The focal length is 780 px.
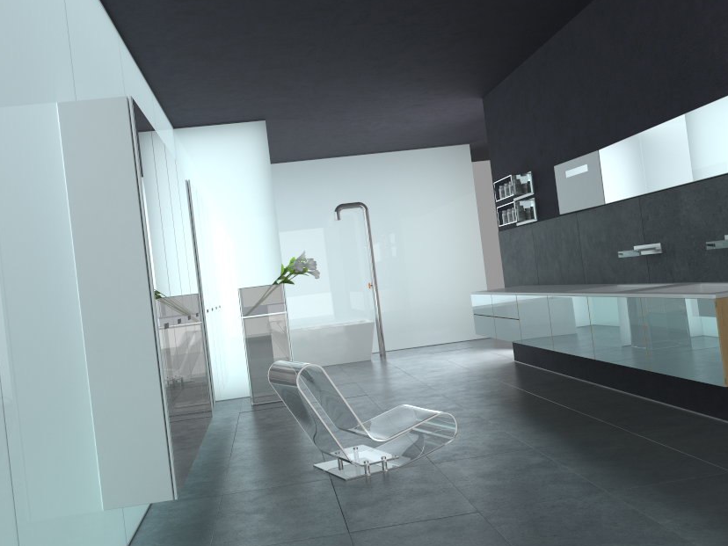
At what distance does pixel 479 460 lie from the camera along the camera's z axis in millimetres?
5754

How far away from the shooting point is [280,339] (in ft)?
32.7

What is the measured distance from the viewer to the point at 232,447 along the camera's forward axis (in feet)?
24.1

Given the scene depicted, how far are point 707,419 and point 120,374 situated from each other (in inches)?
178

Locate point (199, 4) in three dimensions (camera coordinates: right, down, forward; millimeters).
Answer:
(-1335, -2171, 6279)

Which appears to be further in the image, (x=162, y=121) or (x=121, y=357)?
(x=162, y=121)

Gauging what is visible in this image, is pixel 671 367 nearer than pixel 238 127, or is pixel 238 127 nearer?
pixel 671 367

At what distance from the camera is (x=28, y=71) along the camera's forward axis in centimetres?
371

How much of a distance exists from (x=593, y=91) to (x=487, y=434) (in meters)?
3.52

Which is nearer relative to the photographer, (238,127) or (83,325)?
(83,325)

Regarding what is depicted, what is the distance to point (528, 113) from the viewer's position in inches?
371

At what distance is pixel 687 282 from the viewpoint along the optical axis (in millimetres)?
6307

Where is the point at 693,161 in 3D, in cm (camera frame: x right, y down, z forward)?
(252, -86, 599)

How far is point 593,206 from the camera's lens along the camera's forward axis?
779cm

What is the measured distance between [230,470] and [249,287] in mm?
3860

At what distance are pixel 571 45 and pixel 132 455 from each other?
19.9 ft

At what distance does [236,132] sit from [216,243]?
5.11 feet

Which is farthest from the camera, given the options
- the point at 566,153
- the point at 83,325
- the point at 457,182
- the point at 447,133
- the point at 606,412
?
the point at 457,182

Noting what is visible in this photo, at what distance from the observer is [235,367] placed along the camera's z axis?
1067 cm

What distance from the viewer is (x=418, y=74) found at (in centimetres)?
935

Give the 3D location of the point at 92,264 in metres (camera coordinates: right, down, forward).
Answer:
(-1.47, -0.05, 4.20)

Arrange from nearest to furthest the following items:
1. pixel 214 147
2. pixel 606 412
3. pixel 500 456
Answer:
1. pixel 500 456
2. pixel 606 412
3. pixel 214 147

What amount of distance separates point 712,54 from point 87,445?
493cm
